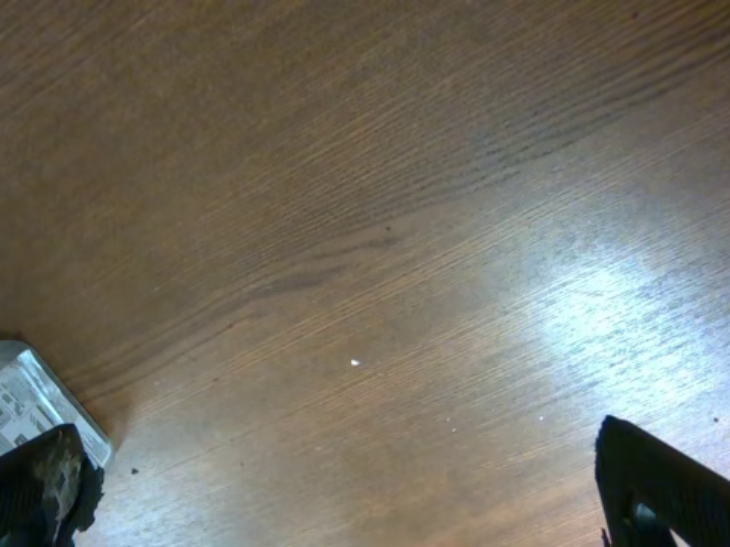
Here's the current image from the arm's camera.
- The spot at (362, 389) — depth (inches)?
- Estimated at 12.9 in.
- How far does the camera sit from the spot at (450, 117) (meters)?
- The camera is 0.268 m from the spot at (450, 117).
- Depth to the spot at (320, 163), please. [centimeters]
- Close to 27.2 cm.
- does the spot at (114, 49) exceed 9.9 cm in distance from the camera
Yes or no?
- yes
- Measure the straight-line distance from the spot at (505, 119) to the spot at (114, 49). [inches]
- ~8.2 in
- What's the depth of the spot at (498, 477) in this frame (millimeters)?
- About 360 mm from the camera.
